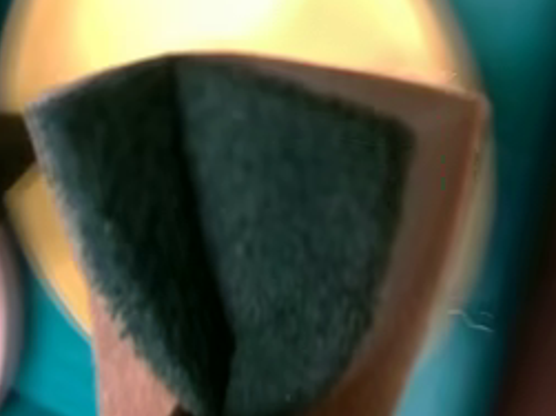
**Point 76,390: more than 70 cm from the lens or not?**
No

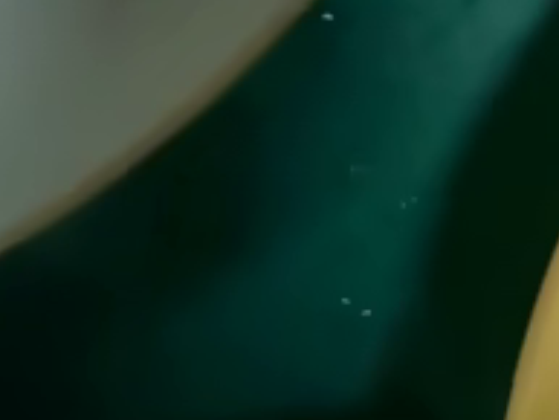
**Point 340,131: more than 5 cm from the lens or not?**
Yes

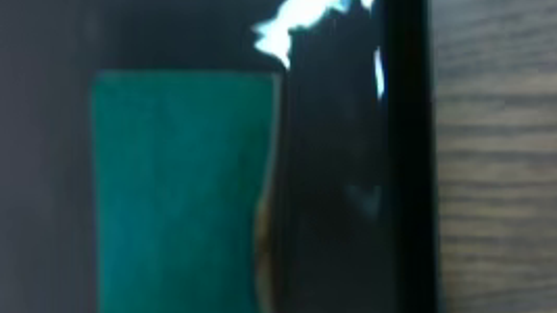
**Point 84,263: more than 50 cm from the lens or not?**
No

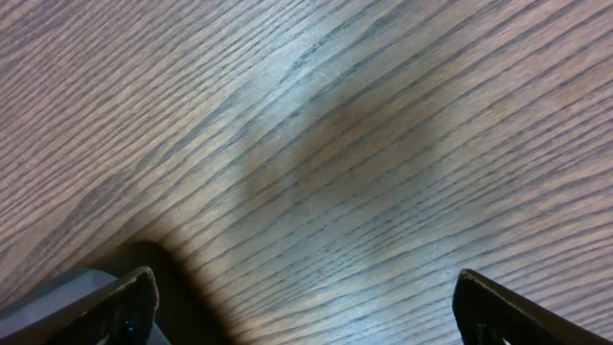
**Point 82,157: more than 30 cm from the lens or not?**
No

